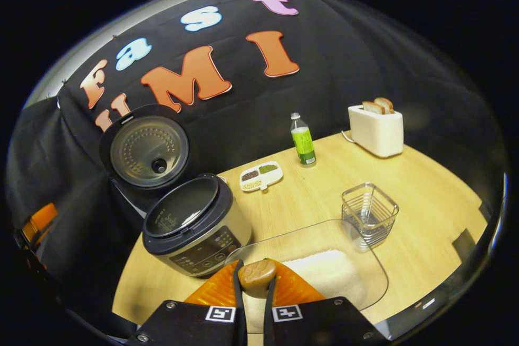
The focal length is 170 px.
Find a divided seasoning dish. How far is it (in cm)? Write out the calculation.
Pixel: (261, 175)
Edge pixels: (240, 186), (281, 169)
Size in pixels = sqrt((281 - 240)^2 + (186 - 169)^2) = 44 px
Actual size ≈ 16.5 cm
Depth = focal length * actual size / size in pixels = 170 * 16.5 / 44 = 63.8 cm
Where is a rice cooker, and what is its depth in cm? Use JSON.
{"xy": [194, 232], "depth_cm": 25.0}
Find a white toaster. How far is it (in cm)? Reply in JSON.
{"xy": [377, 131], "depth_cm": 38.6}
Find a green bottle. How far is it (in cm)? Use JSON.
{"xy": [303, 145], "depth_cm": 53.6}
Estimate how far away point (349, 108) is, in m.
0.507
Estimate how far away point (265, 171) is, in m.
0.633
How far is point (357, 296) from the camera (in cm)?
16.1
